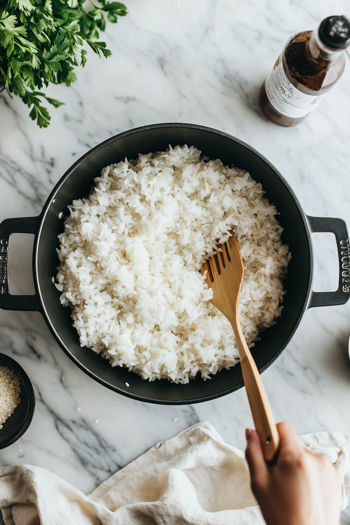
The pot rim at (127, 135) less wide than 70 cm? Yep.
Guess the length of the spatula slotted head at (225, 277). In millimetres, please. Around 100 mm long.
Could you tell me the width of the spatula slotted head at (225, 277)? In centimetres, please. I'd say 4.6 cm.
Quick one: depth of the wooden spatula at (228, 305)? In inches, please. 23.4 in.
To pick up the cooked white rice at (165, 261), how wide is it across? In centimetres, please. I'd put it at 26.0 cm.
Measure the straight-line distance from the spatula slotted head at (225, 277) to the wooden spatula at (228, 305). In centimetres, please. The distance is about 3.4 cm.
